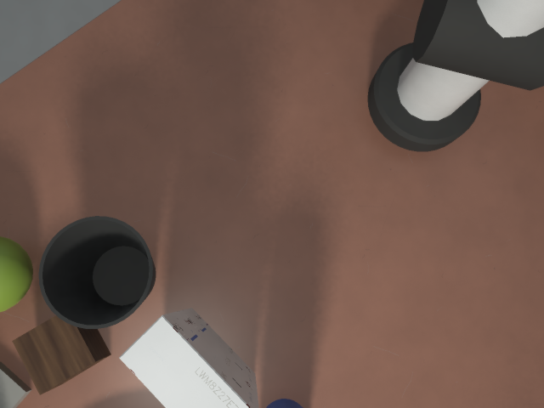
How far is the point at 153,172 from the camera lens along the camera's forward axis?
524 millimetres

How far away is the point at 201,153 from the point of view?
0.53 meters

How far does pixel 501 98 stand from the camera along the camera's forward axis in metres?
0.56

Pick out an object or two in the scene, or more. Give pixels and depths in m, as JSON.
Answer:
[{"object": "block", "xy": [59, 352], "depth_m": 0.438}, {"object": "box", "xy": [190, 365], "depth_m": 0.320}]

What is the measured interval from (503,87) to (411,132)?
0.14m

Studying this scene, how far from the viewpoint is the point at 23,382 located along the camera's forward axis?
48.2 cm

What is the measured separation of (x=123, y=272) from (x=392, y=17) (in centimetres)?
40.2

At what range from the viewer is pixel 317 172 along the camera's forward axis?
53.3cm

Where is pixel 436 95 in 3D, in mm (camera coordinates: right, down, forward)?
(149, -98, 457)

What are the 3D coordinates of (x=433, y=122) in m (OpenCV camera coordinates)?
(0.163, -0.082, 0.512)

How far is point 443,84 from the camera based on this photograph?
0.44m

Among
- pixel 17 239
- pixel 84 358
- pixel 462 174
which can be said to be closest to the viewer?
pixel 84 358

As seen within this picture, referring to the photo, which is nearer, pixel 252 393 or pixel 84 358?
pixel 252 393

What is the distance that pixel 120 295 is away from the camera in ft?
1.63

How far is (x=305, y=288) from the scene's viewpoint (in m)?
0.51

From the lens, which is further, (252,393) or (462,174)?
(462,174)

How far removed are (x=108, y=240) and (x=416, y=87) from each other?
32.4cm

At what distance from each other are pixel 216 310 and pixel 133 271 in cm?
9.1
